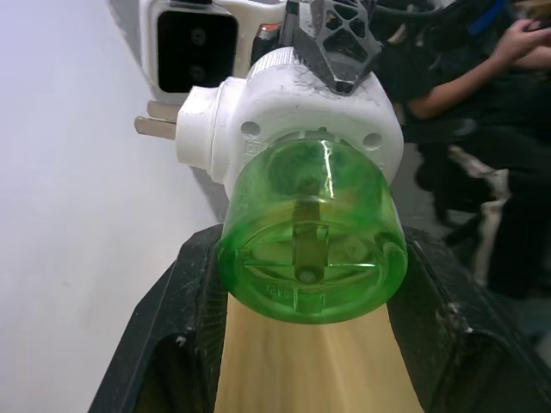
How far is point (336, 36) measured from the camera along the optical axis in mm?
99

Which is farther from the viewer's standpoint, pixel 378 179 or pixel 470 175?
pixel 470 175

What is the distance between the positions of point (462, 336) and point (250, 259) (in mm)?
43

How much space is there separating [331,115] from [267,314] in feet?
0.18

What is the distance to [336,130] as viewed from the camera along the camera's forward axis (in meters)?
0.10

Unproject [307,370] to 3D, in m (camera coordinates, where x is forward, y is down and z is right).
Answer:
(0.339, 0.166, 0.033)

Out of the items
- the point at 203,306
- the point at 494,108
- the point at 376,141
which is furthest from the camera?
the point at 494,108

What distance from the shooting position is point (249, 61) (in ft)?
0.56

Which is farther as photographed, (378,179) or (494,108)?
(494,108)

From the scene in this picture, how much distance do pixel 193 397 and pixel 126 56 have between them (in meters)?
0.64

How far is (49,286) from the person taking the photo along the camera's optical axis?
287 mm

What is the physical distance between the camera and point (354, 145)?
0.10 metres

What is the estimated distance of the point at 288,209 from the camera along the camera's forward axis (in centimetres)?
6.9

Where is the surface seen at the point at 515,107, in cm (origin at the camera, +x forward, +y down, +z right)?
(92.2, -26.9, 66.1)

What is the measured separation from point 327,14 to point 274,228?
0.07 m

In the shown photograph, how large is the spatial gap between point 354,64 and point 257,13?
89 mm

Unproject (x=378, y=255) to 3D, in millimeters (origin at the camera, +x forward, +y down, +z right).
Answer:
(72, 10, 22)

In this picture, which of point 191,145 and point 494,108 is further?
point 494,108

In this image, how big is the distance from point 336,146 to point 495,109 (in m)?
1.08

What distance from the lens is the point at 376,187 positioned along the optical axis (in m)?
0.08

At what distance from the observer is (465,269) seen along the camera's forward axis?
68 millimetres

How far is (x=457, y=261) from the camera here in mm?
70

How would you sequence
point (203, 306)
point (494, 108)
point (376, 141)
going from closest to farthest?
point (203, 306)
point (376, 141)
point (494, 108)
